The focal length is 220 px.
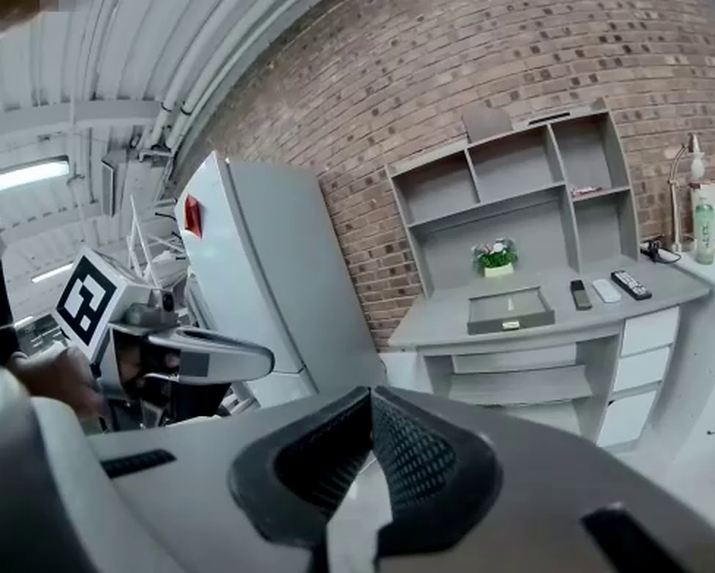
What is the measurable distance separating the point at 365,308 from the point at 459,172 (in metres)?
0.882

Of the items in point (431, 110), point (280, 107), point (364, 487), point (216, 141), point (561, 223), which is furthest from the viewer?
point (216, 141)

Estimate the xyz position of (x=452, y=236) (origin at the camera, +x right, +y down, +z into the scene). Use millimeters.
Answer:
(420, -222, 922)

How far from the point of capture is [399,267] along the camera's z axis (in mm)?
1121

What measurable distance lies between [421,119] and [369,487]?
1.755 m

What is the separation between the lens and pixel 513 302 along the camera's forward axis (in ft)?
1.975

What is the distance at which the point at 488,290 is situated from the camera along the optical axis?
2.269ft

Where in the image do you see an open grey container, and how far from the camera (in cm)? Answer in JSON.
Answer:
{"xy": [512, 309], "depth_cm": 57.1}

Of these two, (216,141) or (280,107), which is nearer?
(280,107)

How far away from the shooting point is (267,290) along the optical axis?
78.2cm

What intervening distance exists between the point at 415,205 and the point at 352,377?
2.912ft

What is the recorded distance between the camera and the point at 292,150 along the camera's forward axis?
3.893 ft

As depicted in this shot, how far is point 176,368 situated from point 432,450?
7.26 inches

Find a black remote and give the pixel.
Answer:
(579, 293)

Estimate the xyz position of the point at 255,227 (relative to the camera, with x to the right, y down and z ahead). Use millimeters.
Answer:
(-377, -214, 767)

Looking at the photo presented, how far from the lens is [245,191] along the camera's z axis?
0.743 m

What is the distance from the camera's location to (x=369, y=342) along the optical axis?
1271mm

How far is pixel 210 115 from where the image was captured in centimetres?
146.4
